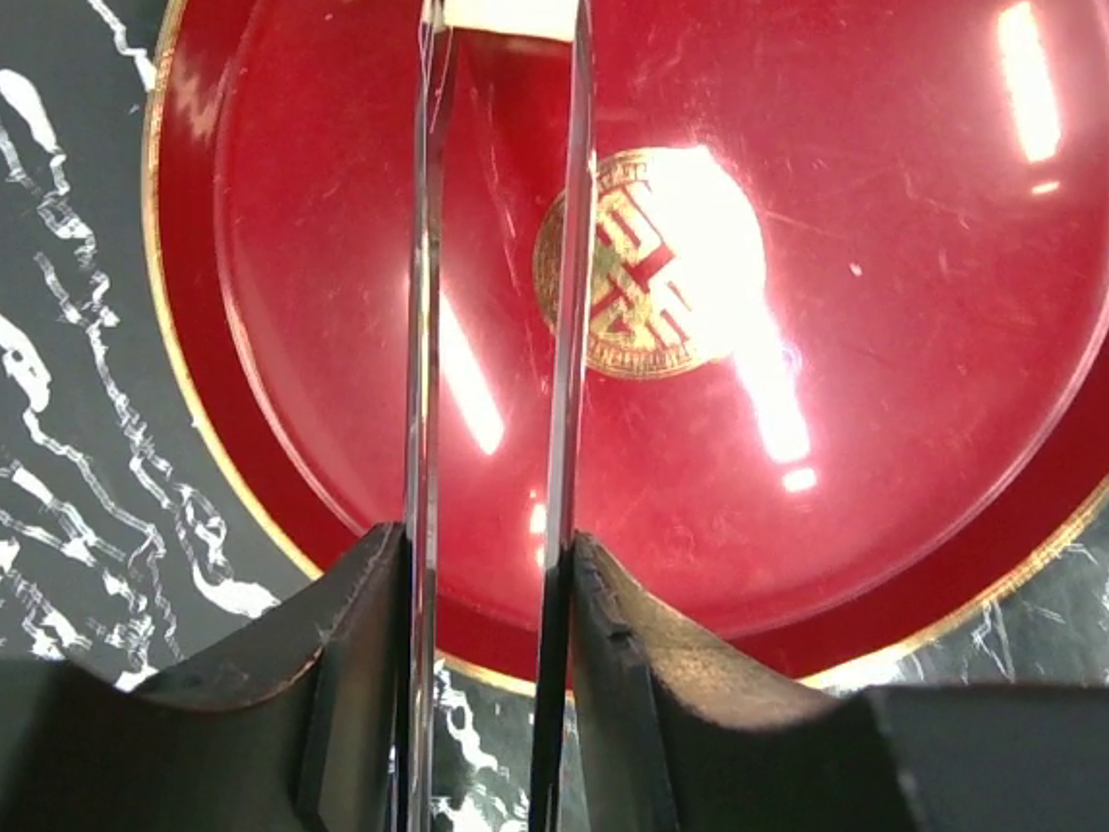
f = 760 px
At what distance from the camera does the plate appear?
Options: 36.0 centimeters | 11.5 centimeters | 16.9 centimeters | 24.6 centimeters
24.6 centimeters
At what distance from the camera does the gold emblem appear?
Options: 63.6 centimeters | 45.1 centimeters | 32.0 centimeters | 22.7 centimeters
22.7 centimeters
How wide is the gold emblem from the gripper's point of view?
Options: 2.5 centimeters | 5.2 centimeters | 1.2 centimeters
5.2 centimeters
